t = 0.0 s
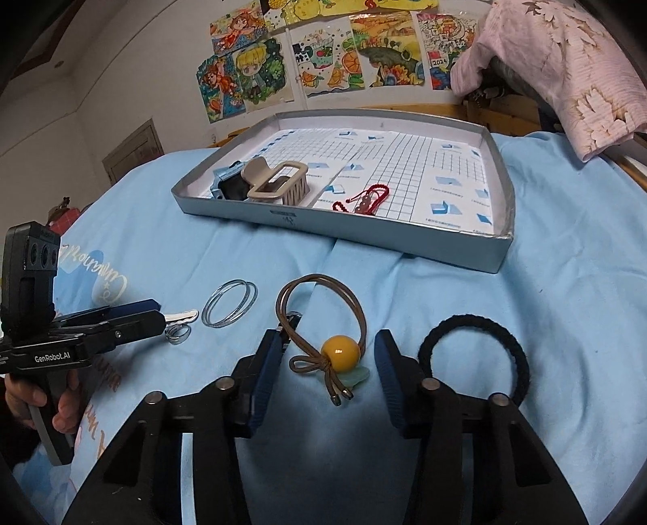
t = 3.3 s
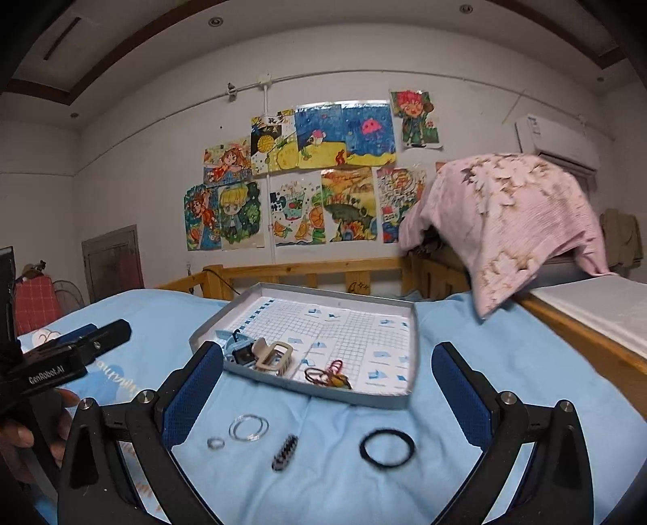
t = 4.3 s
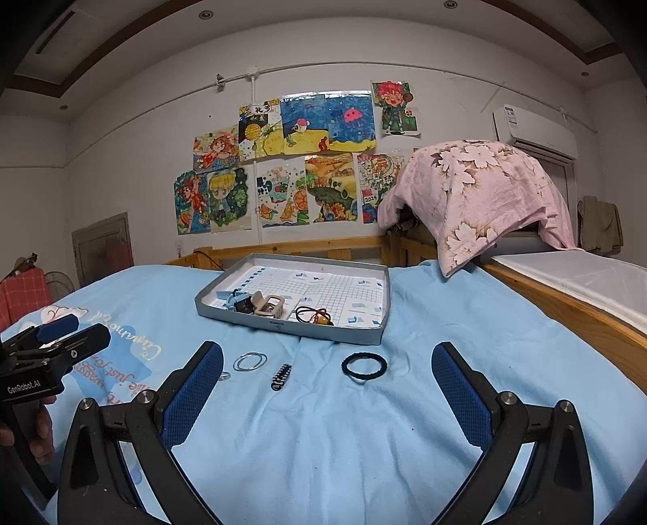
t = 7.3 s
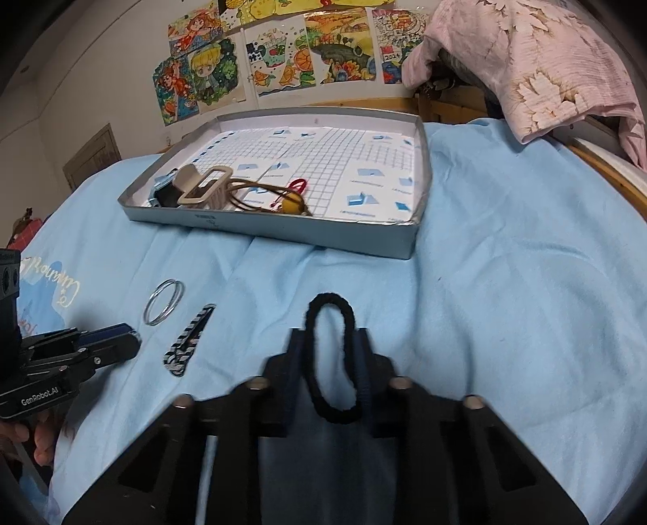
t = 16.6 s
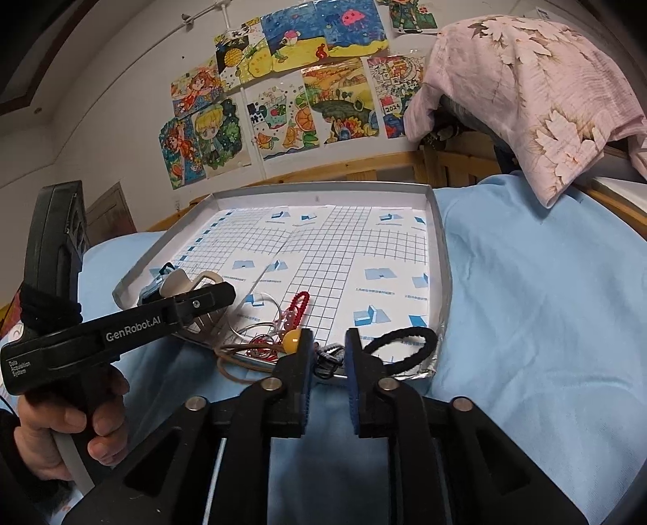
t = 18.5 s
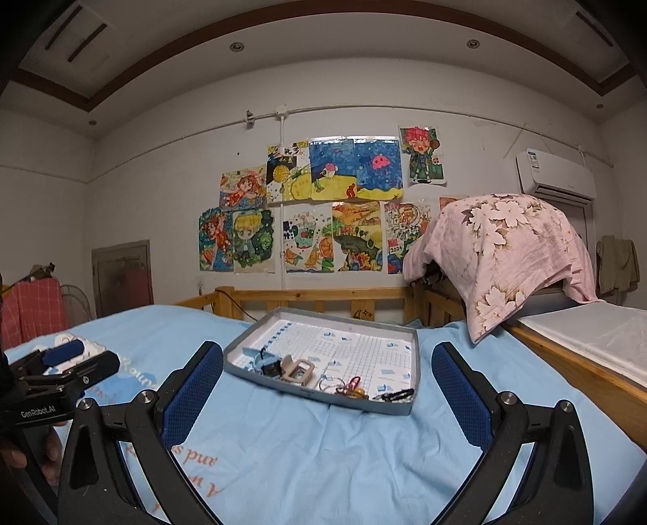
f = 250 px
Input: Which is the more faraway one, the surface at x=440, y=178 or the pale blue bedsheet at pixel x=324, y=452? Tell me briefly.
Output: The surface at x=440, y=178 is farther.
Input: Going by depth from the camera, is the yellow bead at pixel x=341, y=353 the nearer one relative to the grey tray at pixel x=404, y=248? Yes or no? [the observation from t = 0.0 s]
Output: yes
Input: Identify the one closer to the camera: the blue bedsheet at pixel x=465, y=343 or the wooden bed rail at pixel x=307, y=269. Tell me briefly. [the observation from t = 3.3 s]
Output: I'd say the blue bedsheet.
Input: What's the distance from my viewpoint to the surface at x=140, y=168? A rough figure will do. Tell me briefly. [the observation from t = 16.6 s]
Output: I'd estimate 106 centimetres.
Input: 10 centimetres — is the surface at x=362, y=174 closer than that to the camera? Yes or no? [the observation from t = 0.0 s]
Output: no
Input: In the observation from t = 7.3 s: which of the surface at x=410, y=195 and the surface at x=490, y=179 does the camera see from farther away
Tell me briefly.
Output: I'd go with the surface at x=410, y=195.
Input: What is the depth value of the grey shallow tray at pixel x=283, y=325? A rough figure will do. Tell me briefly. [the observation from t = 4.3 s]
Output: Looks like 38 centimetres.
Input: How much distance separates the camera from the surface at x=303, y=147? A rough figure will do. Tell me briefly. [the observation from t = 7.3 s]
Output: It's 28 centimetres away.
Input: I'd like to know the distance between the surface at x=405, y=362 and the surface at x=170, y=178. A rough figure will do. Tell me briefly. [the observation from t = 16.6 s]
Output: Looks like 142 centimetres.
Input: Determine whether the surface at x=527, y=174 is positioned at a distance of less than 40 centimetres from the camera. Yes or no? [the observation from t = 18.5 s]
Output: no
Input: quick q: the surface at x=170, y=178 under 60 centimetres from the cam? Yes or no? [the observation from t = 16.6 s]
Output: no
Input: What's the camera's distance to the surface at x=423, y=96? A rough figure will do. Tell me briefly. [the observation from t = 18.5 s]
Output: Roughly 117 centimetres.
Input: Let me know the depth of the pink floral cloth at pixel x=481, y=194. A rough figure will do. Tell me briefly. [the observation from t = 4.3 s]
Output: I'd estimate 47 centimetres.
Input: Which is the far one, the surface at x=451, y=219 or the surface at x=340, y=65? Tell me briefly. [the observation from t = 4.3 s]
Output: The surface at x=340, y=65 is farther.
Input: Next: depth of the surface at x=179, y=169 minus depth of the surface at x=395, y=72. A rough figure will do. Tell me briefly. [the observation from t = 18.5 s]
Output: 20 centimetres behind.
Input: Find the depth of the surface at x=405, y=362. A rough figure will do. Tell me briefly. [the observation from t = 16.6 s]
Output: 11 centimetres.
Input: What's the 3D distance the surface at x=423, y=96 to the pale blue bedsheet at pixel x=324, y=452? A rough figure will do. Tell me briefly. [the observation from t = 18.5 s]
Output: I'd say 171 centimetres.
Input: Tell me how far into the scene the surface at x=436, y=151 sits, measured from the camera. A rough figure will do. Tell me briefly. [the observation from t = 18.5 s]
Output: Depth: 120 centimetres.
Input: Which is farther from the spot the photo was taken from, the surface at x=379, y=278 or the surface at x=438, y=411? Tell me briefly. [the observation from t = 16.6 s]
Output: the surface at x=379, y=278
